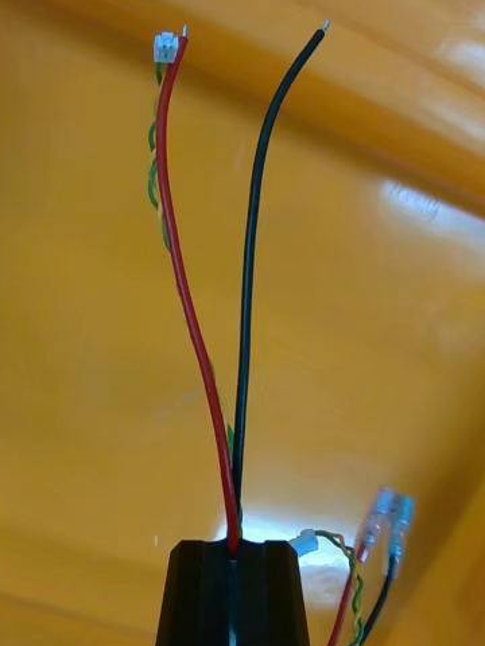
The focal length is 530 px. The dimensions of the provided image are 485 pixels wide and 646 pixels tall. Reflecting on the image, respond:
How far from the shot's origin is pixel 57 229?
212mm

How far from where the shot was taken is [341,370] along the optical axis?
24.6 cm

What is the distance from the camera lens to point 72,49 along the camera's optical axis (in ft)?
0.626

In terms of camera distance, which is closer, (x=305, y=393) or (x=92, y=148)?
(x=92, y=148)

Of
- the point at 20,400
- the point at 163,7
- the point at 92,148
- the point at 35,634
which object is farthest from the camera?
the point at 35,634

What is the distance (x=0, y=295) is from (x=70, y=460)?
0.083 meters

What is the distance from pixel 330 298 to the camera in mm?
234

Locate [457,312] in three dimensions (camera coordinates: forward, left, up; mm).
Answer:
(243, -98, 5)

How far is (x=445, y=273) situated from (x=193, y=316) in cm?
11.3

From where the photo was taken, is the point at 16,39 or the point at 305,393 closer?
the point at 16,39

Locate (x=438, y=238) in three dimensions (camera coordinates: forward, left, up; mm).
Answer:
(230, -85, 37)

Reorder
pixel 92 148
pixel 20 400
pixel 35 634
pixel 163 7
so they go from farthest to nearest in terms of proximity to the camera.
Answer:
pixel 35 634
pixel 20 400
pixel 92 148
pixel 163 7

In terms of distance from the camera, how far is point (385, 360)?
247 mm

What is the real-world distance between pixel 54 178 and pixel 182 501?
160 millimetres

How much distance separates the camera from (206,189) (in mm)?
213

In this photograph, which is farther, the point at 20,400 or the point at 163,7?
the point at 20,400

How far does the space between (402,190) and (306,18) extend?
3.07 inches

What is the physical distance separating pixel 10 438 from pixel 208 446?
0.090m

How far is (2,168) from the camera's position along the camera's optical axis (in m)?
0.203

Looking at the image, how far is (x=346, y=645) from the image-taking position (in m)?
0.306

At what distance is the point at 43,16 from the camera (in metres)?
0.185

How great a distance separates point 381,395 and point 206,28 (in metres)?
0.173

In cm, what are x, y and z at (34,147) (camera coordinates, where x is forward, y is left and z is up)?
(20.1, 8.1, 6.8)
